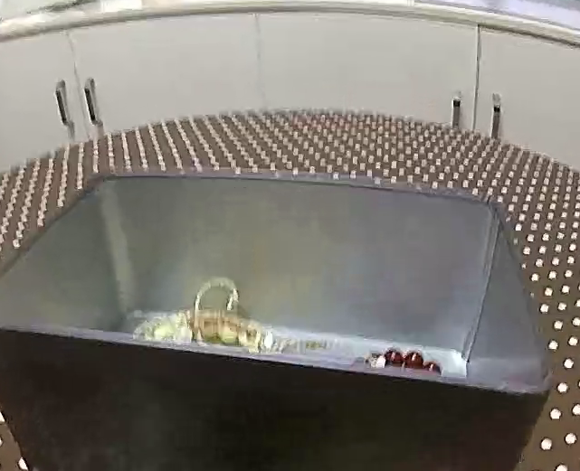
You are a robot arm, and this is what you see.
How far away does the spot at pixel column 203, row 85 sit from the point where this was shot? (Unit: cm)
101
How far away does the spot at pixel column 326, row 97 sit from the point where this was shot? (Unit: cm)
97
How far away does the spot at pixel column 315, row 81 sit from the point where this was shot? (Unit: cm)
97
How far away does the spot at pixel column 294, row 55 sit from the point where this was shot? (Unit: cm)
95
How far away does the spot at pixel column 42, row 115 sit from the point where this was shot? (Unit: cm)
110
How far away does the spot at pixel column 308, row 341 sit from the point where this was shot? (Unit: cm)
21
